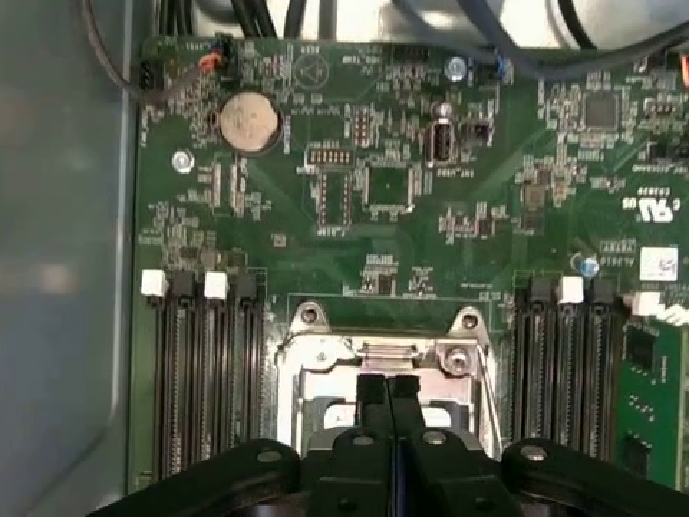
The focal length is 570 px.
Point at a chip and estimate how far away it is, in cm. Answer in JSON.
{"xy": [600, 106], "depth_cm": 20.0}
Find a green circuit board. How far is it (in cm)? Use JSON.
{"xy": [386, 187], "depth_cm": 20.0}
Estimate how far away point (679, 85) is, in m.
0.200
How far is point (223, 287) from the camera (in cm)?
18.2
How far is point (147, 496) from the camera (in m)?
0.090
